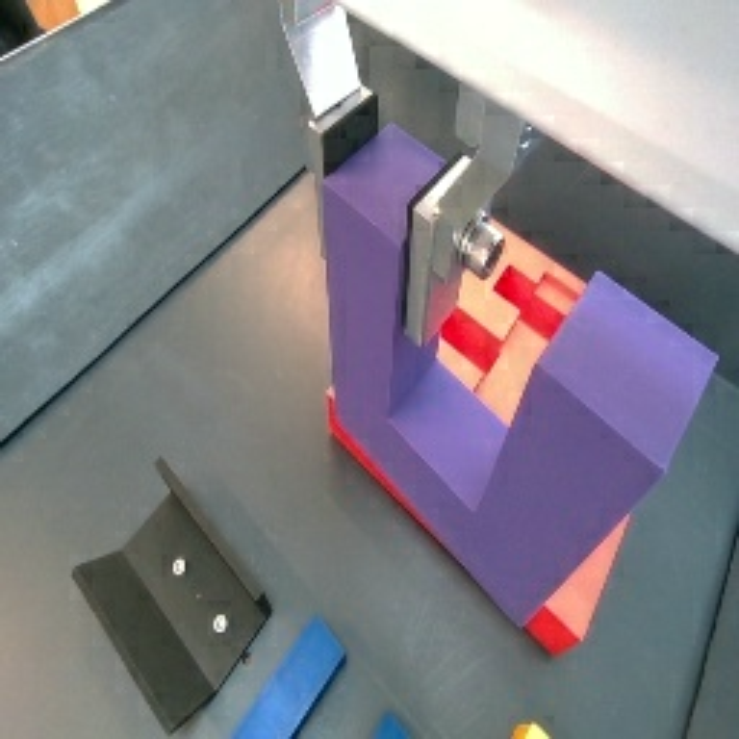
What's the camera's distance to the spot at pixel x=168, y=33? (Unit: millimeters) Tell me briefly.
Close to 488 mm.
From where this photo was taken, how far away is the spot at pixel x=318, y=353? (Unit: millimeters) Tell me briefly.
That's 459 mm.
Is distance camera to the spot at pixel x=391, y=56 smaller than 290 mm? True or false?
False
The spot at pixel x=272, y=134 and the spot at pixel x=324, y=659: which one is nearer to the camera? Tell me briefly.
I'd say the spot at pixel x=324, y=659.
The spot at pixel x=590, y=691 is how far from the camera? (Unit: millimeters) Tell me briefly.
333 mm.
